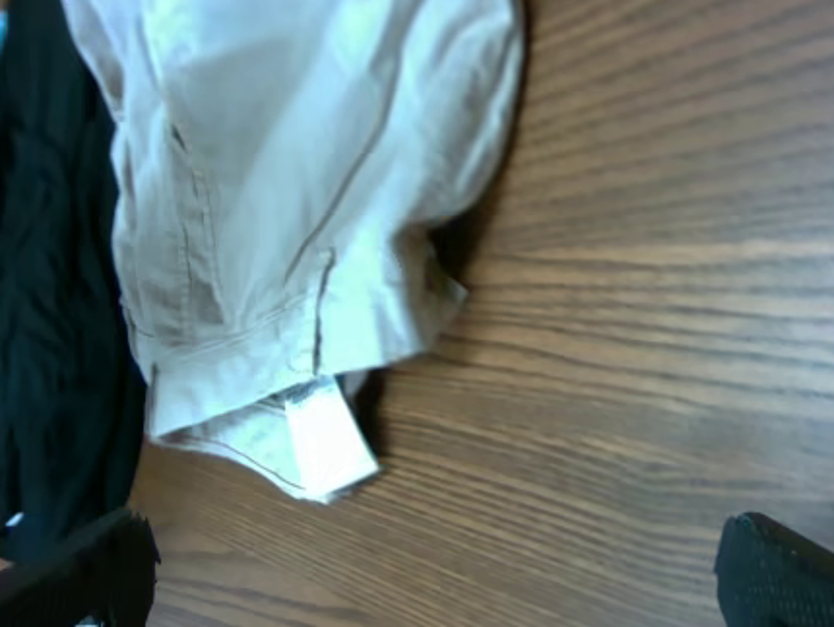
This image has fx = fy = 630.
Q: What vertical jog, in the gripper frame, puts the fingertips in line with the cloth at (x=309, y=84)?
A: 4.8 cm up
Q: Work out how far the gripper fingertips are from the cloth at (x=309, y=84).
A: 23.0 cm
